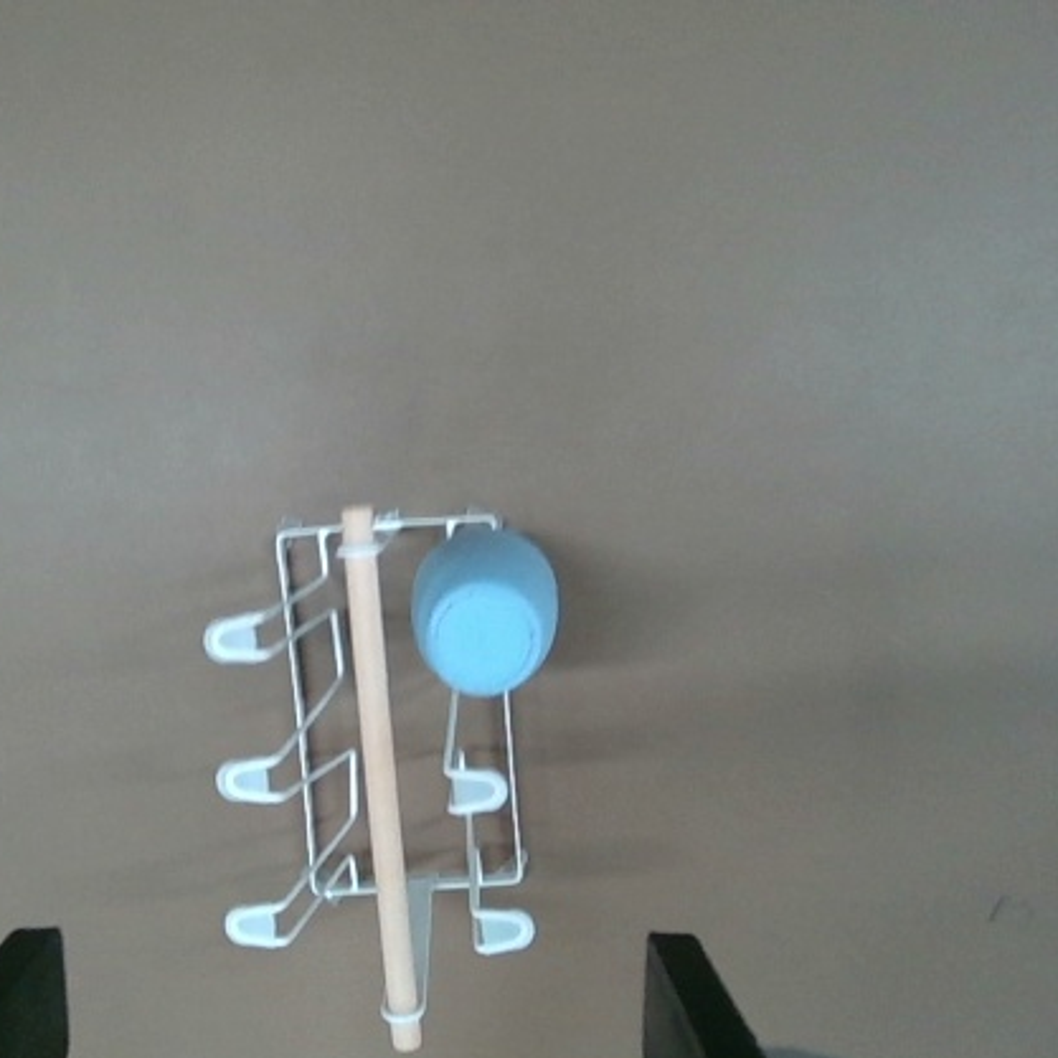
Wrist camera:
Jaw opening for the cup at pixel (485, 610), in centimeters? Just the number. 6.8
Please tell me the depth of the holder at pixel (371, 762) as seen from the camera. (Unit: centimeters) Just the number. 43.7
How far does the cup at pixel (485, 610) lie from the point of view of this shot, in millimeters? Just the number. 438
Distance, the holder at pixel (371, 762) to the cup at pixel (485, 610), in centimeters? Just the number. 8.4
